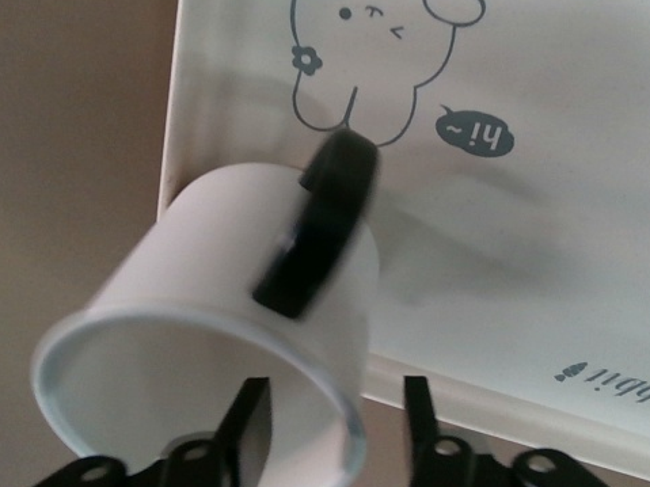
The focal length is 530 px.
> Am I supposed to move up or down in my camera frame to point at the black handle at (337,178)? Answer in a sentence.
Judging by the wrist camera, the tool tip reaches alignment with the black handle at (337,178) by moving up.
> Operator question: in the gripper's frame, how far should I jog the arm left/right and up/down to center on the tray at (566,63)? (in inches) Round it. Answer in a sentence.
The gripper should go 3 inches to the right and 4 inches up.
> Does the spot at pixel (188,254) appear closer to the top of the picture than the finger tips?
Yep.
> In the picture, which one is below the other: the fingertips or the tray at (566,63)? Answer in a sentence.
The fingertips appear below the tray at (566,63) in the picture.
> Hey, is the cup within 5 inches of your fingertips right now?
Yep
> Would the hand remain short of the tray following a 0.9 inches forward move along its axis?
Nope
